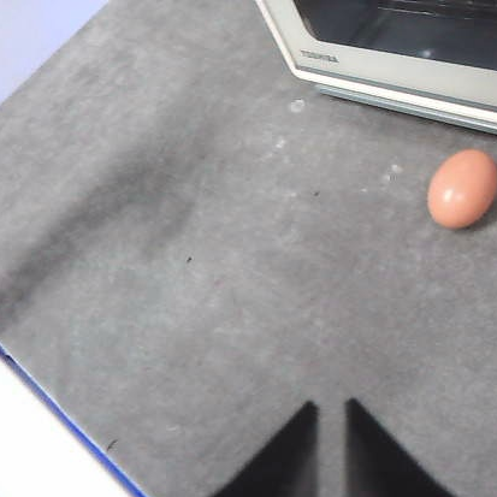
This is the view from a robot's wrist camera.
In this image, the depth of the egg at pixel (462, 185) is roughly 35.9 cm.
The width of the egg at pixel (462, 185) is 4.3 cm.
